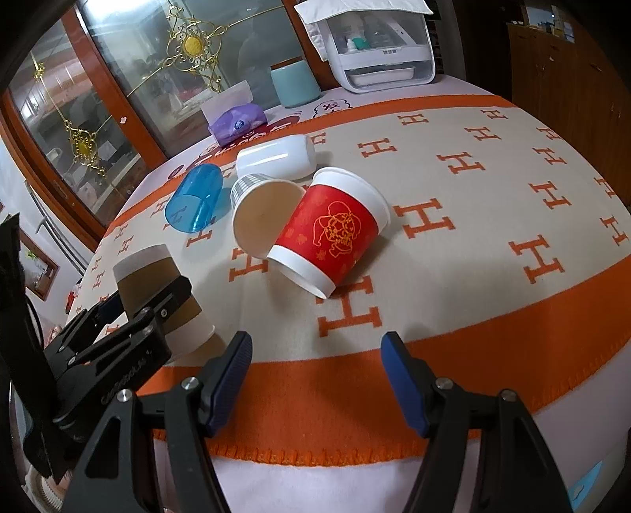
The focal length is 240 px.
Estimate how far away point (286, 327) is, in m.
0.181
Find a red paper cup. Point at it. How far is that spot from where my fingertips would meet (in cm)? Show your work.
Where the fingertips would meet: pixel (318, 338), depth ≈ 12.9 cm
Red paper cup: pixel (342, 212), depth ≈ 15.2 cm
Ahead = object depth - fingertip depth = 15.2 - 12.9 = 2.3 cm
Right of the fingertips ≈ 1.6 cm
Down from the fingertips ≈ -7.4 cm
Total distance = sqrt(ahead^2 + right^2 + down^2) = sqrt(2.3^2 + 1.6^2 + (-7.4)^2) = 7.9 cm
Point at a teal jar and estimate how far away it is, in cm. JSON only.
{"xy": [296, 88], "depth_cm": 47.7}
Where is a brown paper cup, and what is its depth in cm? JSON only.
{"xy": [141, 275], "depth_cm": 13.9}
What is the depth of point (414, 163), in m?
0.246
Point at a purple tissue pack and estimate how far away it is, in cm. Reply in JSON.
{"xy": [239, 120], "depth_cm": 47.1}
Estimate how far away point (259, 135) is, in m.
0.466
